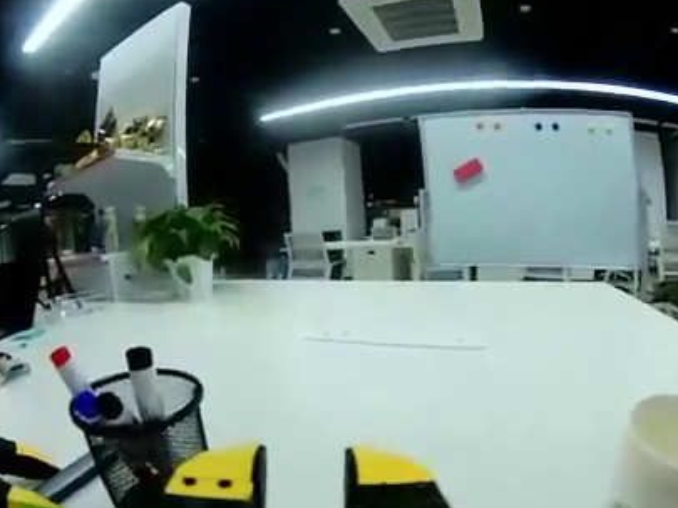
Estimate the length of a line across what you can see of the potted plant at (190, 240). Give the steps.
Real size ≈ 26.6 cm
Opposite edges: (166, 269), (220, 207)
Size in pixels = sqrt((220 - 166)^2 + (269 - 207)^2) = 82 px
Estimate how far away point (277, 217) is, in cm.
599.9
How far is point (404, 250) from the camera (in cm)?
351.6
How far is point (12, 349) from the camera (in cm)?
55.8
